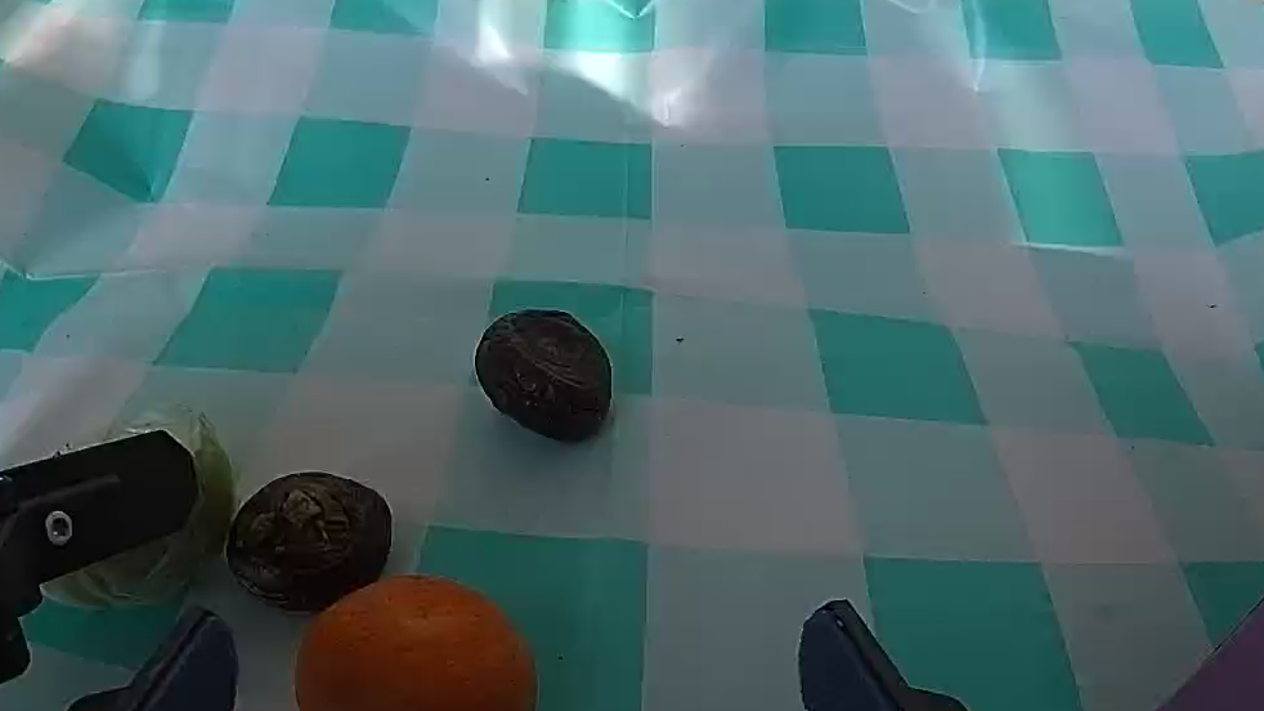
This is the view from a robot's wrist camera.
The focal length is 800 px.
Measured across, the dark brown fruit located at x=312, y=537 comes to 3.8 cm.
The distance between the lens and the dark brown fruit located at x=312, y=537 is 17.3 cm.
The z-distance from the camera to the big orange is 13.0 cm.
